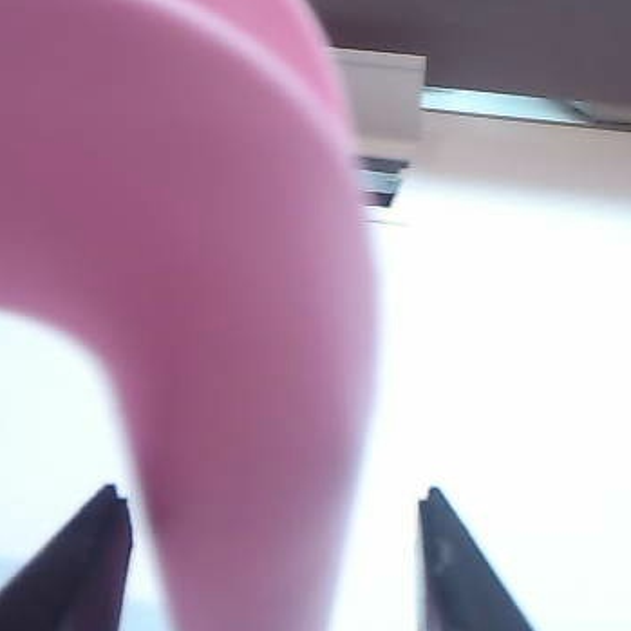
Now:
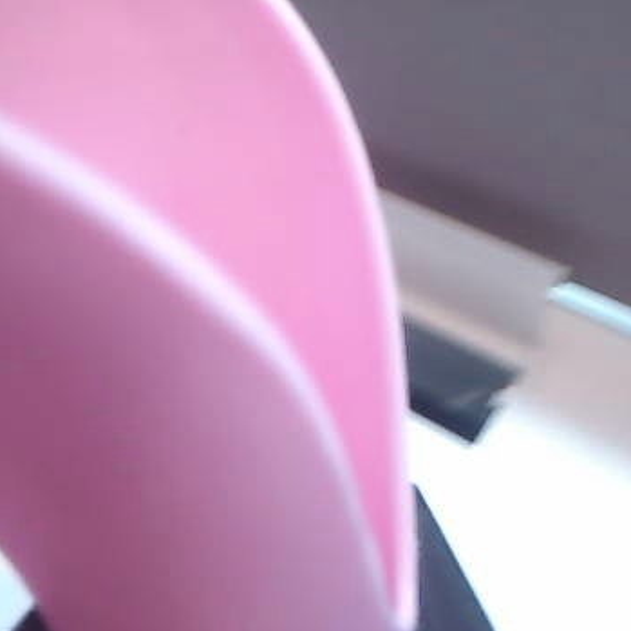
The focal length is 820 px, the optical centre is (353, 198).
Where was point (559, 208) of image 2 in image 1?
[408, 10]
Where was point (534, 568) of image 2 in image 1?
[463, 272]
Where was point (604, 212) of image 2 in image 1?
[448, 0]
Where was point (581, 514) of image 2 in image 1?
[491, 233]
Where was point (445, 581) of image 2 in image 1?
on the gripper
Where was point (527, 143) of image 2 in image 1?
out of view
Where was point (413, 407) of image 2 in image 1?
hidden
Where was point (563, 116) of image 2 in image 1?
out of view
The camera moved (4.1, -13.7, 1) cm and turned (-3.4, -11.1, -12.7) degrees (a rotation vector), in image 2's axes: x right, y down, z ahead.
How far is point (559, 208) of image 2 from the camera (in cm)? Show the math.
In image 1: (408, 10)
Lens distortion: small
With the camera's turn undone = (408, 10) rotated by (3.4, 11.1, 12.7) degrees = (621, -14)
Parallax in y = -14 - 208 = -222 px
Pixels from centre = -14 - 198 = -212 px
Depth = (focal length * move down - pixels from centre * move ahead) / parallax = (820 * (-13.7) - (-212) * 1) / (-222) = (-11234 - (-212)) / (-222) = -11022 / (-222) = 49.6 cm
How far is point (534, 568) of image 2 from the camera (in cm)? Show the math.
In image 1: (463, 272)
Lens distortion: small
With the camera's turn undone = (463, 272) rotated by (3.4, 11.1, 12.7) degrees = (614, 267)
Parallax in y = 267 - 568 = -301 px
Pixels from centre = 267 - 198 = 69 px
Depth = (focal length * move down - pixels from centre * move ahead) / parallax = (820 * (-13.7) - 69 * 1) / (-301) = (-11234 - 69) / (-301) = -11303 / (-301) = 37.6 cm
